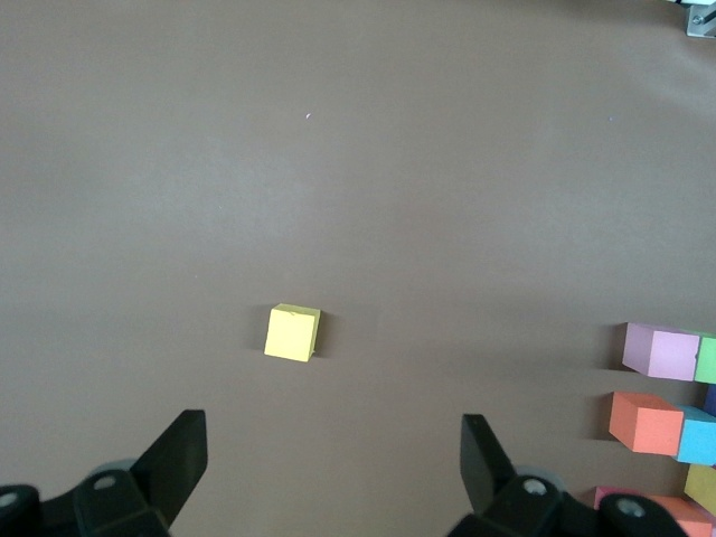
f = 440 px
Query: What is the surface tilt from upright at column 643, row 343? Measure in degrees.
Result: Approx. 3°.
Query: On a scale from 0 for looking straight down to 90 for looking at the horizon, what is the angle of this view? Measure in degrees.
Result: Approx. 4°.
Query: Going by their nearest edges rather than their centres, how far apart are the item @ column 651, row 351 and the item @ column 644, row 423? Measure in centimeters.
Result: Approx. 3.7 cm.
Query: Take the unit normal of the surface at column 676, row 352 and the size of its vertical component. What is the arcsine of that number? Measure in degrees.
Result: Approx. 89°.
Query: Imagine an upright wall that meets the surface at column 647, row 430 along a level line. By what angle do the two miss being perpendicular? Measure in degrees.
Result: Approx. 1°.
